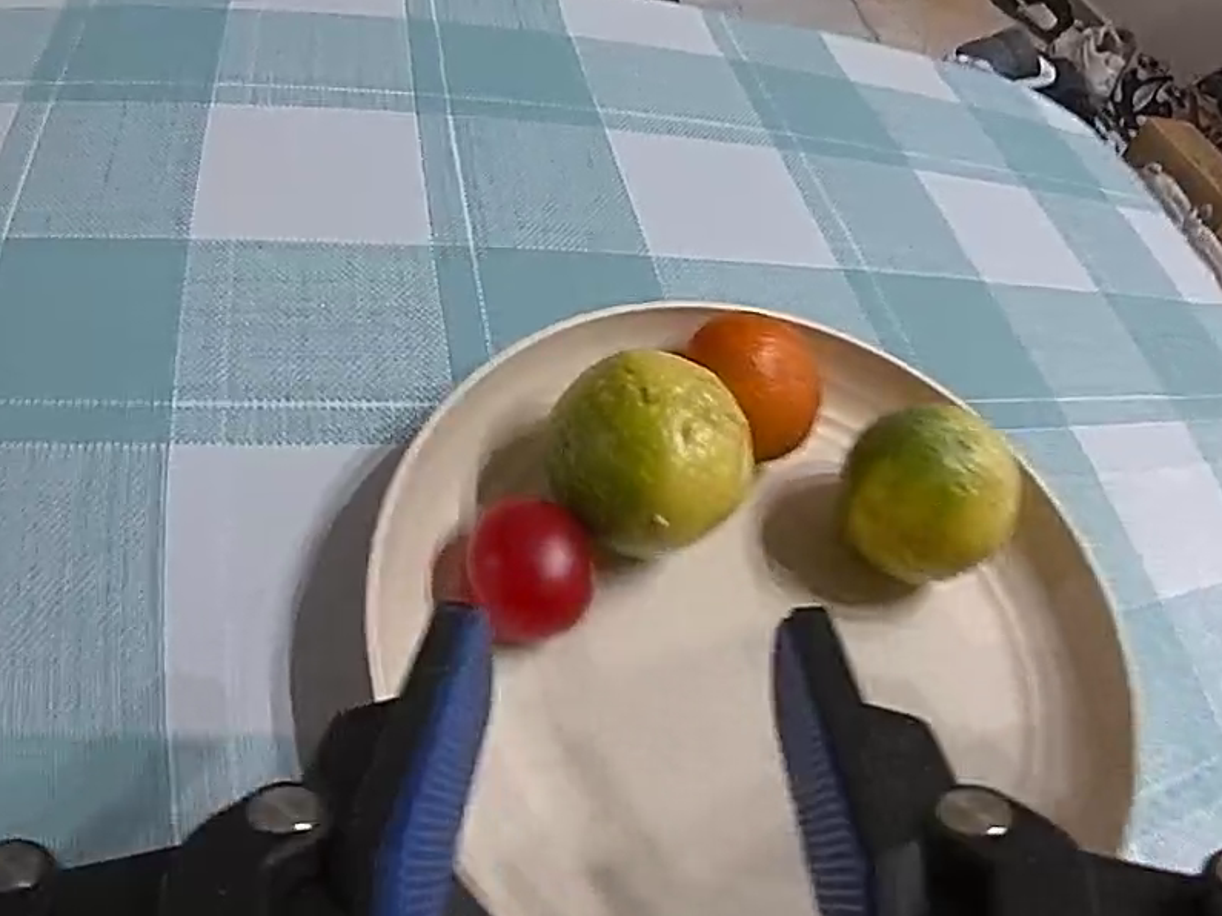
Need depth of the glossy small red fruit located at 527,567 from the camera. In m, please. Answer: Its depth is about 0.194 m.
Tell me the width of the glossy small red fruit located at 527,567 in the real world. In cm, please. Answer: Somewhere near 2.7 cm.
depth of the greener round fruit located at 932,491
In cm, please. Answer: About 22.3 cm.
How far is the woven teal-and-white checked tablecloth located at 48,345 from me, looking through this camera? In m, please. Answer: 0.221 m from the camera.
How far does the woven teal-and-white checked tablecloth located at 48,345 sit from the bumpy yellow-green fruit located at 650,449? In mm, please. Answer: 165 mm
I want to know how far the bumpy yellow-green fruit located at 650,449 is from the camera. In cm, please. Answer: Its depth is about 20.1 cm.
